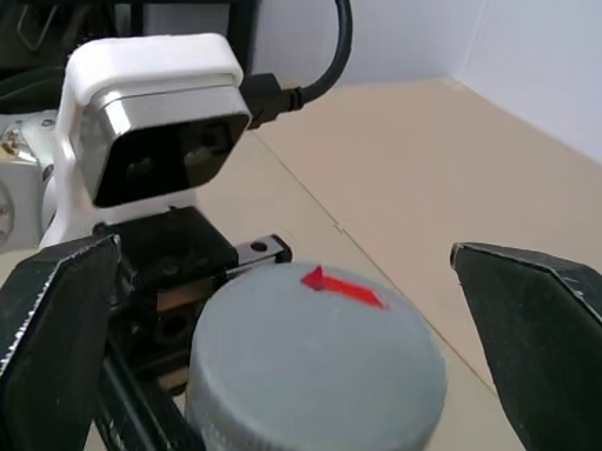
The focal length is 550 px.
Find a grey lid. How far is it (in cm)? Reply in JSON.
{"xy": [309, 375], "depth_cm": 9.1}
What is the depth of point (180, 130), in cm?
13.9
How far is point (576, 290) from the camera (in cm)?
7.1
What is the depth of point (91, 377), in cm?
8.4
